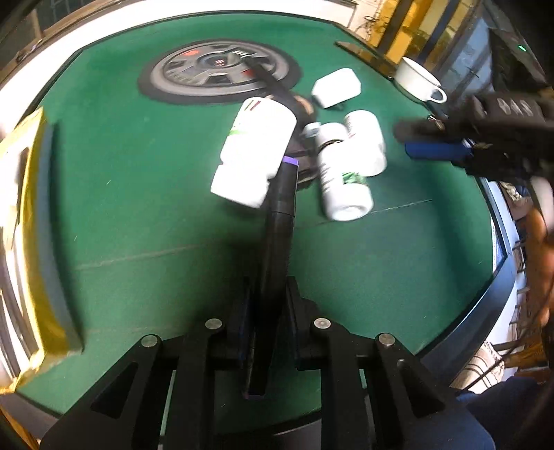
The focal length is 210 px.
<question>which one is more distant point (264,128) or point (113,88)
Reply in plain English.</question>
<answer>Point (113,88) lies farther out.</answer>
<question>Could you work out the distance between point (113,88) and point (264,128) (meters)? Reply in plain English.</question>
<answer>Looks like 0.268 metres.</answer>
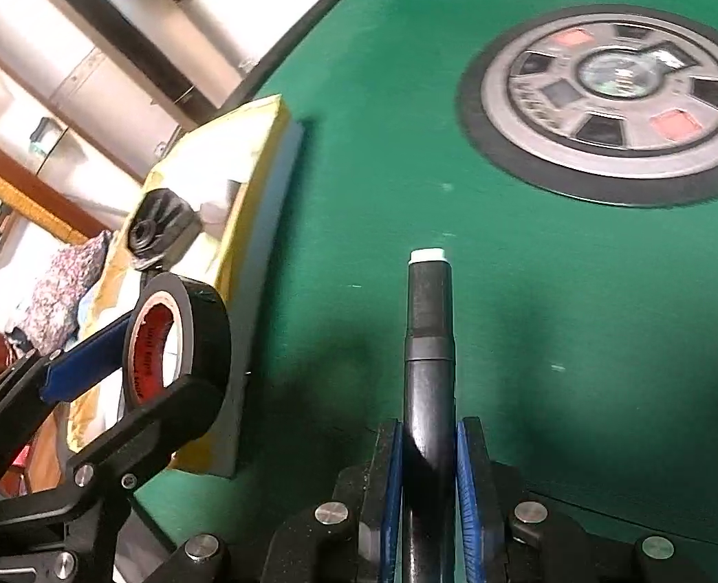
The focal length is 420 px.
<question>which one is more distant point (177,45) or point (494,112)
Reply in plain English.</question>
<answer>Point (177,45) lies farther out.</answer>
<question>Could you work out the distance between point (239,210) and point (596,527) (meters)? Reply in plain English.</question>
<answer>Looks like 0.253 metres.</answer>
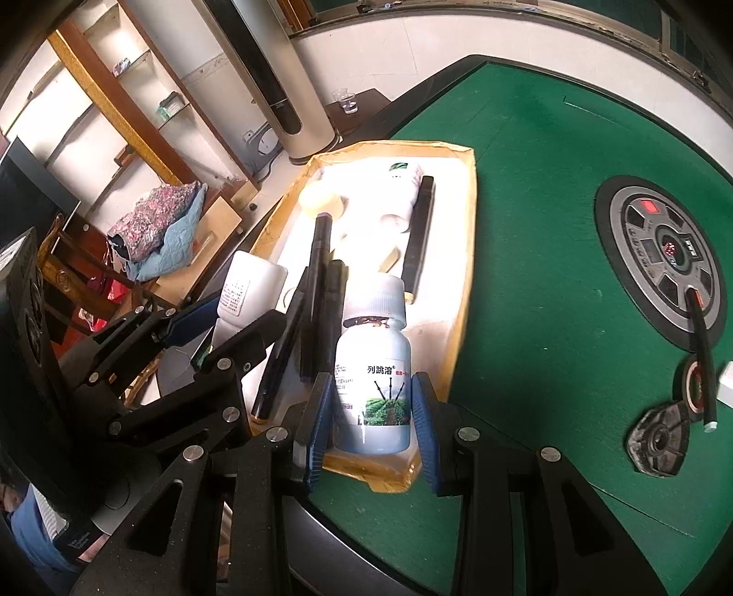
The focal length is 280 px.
<question>which one is more distant point (443,96) or point (161,121)
Reply in plain English.</question>
<answer>Point (161,121) lies farther out.</answer>
<question>Could you work out the distance between point (369,463) and point (182,291) (meters)? Reply in plain English.</question>
<answer>Looks like 1.424 metres.</answer>
